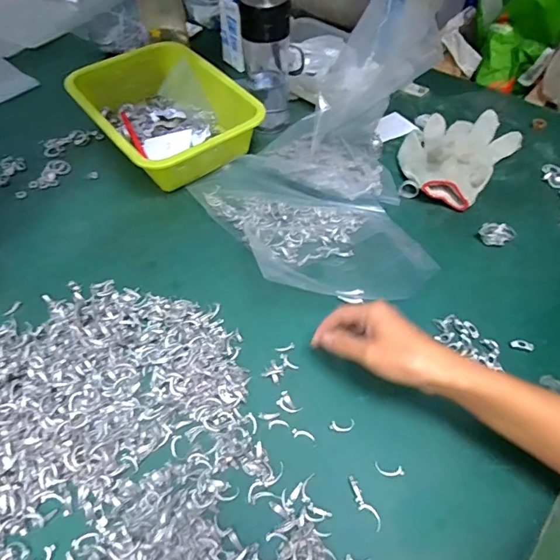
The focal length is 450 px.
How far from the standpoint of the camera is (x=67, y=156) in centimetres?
66.0

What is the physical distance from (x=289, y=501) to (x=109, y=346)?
9.29 inches

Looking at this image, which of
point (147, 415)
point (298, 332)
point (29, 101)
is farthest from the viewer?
point (29, 101)

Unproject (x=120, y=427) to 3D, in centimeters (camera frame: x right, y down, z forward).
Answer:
(-14.8, 13.7, 41.8)

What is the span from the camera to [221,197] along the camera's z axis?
603mm

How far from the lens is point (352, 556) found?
0.358 meters

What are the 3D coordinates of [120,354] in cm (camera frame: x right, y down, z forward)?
(-16.4, 7.7, 46.4)

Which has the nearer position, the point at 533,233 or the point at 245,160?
the point at 533,233

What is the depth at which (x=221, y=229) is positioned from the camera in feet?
1.881

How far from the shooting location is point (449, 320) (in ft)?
1.584

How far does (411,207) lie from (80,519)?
49.8cm

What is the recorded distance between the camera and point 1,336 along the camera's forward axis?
0.478m

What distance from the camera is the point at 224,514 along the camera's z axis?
0.378 meters

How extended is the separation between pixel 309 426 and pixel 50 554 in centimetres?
23.6

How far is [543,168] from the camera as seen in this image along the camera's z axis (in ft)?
2.090

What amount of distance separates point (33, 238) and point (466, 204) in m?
0.557

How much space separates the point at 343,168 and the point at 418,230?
0.133m

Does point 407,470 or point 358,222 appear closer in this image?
point 407,470

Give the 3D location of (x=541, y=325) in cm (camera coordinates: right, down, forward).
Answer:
(28.1, 4.9, 48.6)

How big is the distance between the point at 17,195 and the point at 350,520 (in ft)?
1.876

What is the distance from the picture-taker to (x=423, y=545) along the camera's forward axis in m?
0.363

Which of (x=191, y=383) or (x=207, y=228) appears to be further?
(x=207, y=228)

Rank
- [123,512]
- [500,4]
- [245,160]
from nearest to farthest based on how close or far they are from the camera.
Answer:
[123,512] < [245,160] < [500,4]
